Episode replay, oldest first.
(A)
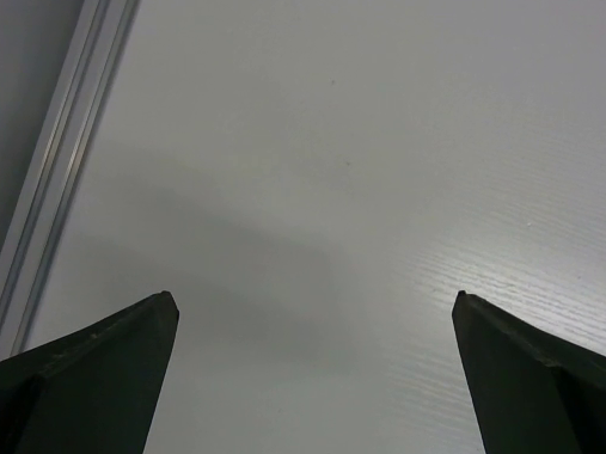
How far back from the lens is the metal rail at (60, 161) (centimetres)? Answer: 32.3
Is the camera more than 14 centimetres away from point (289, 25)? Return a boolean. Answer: true
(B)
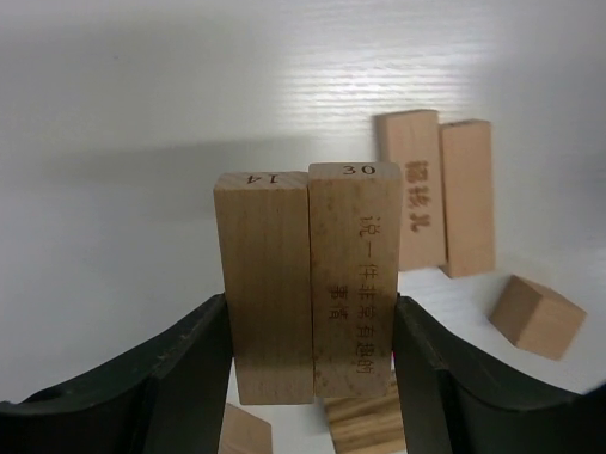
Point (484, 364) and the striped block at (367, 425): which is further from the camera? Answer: striped block at (367, 425)
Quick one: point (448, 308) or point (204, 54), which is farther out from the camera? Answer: point (448, 308)
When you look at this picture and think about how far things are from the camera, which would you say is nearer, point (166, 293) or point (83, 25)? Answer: point (83, 25)
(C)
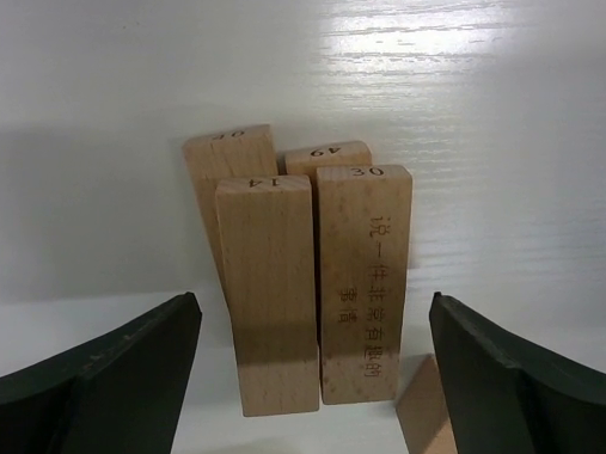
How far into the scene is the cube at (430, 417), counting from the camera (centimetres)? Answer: 16.1
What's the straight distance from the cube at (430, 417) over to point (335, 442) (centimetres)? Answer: 5.0
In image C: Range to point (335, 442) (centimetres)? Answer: 19.1
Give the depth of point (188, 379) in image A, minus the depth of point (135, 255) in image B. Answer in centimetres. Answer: 6.9
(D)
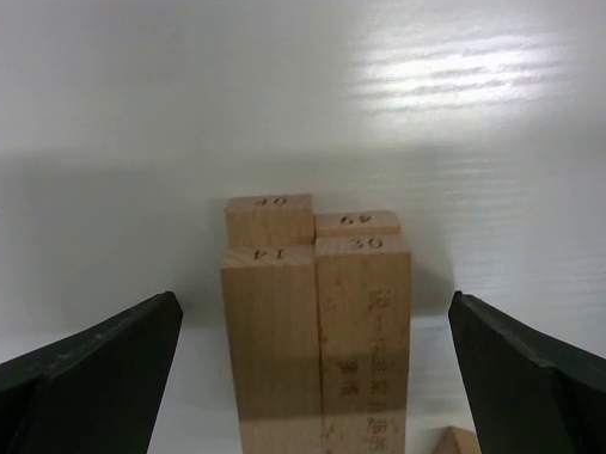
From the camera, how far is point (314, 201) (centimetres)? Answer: 14.3
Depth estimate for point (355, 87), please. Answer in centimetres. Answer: 13.3
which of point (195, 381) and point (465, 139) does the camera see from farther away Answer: point (195, 381)
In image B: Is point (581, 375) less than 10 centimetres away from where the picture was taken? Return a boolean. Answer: false
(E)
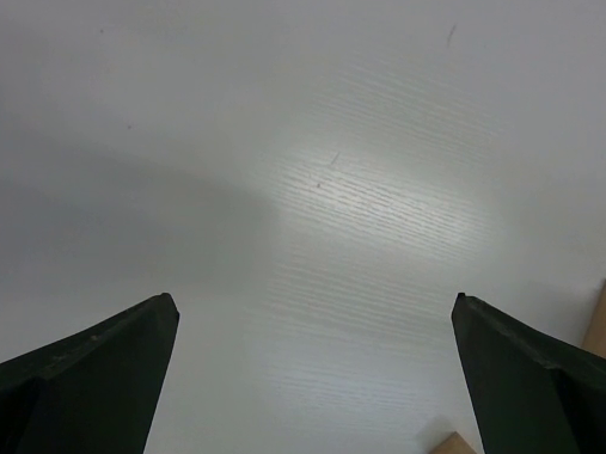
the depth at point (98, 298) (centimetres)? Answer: 29.0
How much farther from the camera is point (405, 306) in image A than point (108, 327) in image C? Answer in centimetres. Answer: 11.8
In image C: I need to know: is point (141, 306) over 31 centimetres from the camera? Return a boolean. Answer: false
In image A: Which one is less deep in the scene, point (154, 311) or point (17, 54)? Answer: point (154, 311)
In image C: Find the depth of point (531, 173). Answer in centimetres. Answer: 15.2
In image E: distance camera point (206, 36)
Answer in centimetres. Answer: 27.9
